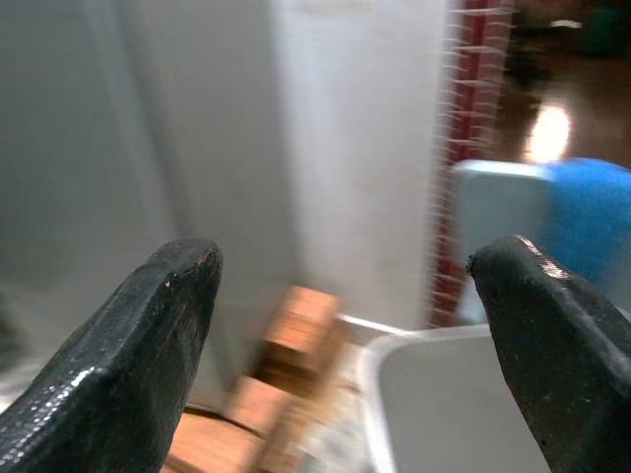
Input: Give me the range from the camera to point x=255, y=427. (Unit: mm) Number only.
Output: 712
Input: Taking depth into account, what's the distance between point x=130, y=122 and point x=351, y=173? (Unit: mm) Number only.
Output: 509
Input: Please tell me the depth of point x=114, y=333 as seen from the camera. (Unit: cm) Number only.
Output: 6.0
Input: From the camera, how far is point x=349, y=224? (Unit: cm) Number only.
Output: 91.6
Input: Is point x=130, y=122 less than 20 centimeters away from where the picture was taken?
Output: nope
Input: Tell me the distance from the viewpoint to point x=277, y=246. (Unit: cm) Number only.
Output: 82.4
